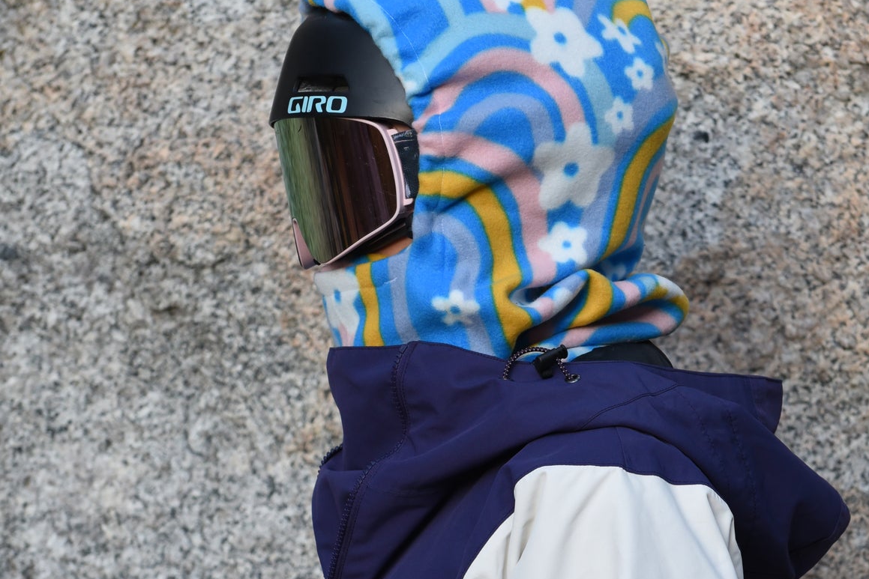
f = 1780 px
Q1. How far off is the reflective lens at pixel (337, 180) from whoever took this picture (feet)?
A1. 4.5 ft

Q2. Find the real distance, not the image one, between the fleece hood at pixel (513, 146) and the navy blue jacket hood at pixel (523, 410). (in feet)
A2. 0.7 ft

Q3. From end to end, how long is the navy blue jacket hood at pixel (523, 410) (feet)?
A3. 1.2 ft

